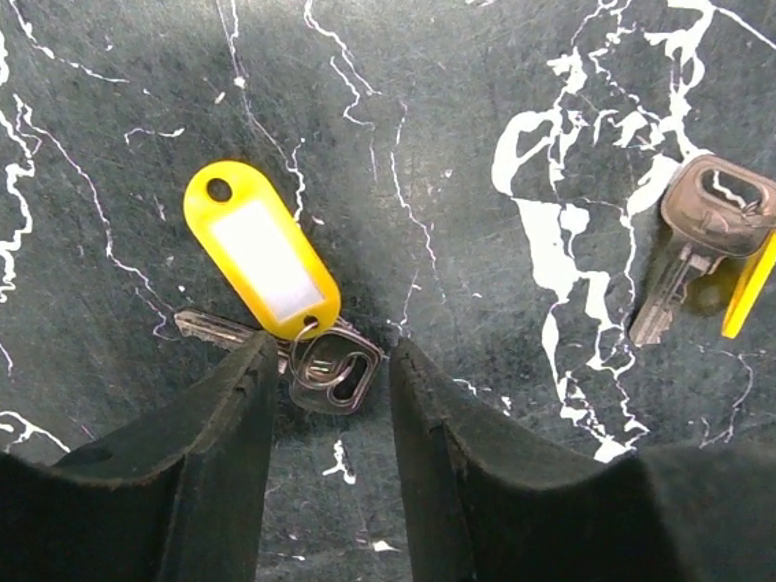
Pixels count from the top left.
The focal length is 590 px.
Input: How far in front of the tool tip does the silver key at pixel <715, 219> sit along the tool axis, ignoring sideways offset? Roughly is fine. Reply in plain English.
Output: The fingertips would draw even with the silver key at pixel <715, 219> after a forward move of 2 centimeters.
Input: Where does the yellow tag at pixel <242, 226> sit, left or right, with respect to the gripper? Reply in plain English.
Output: Aligning the TCP with the yellow tag at pixel <242, 226> requires a shift to the left.
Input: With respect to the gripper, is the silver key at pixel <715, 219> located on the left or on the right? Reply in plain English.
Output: To grasp the silver key at pixel <715, 219>, the jaws have to slide right.
